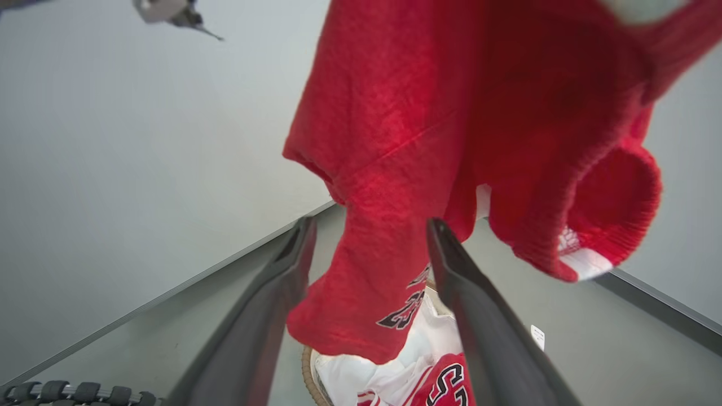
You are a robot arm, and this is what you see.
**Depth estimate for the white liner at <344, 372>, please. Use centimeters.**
roughly 41.8 centimeters

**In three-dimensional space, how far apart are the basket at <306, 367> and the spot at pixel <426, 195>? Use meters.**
roughly 0.392 meters

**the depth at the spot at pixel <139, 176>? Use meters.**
roughly 0.402 meters

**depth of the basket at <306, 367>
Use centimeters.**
roughly 40.6 centimeters

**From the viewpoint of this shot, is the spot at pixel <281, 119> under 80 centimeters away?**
yes

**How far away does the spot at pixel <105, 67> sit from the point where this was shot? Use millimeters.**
roughly 318 millimeters

